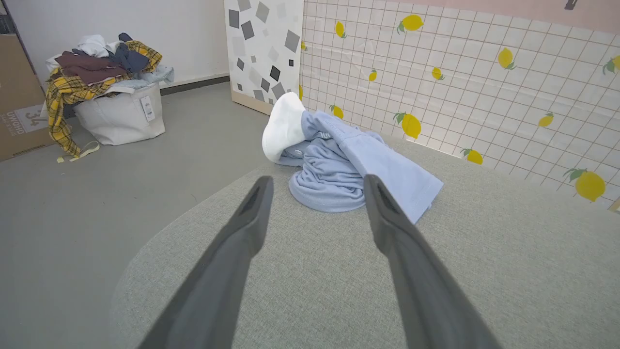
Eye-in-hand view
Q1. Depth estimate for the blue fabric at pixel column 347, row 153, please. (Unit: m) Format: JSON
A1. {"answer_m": 0.29}

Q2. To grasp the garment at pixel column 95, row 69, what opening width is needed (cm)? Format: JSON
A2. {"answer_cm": 11}

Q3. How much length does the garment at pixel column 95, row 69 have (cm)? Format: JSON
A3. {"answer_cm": 22}

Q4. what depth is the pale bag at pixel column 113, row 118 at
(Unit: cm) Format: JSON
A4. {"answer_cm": 101}

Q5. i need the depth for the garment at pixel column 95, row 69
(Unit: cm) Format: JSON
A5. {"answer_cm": 88}

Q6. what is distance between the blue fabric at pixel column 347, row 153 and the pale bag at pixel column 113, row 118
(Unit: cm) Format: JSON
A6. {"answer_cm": 118}

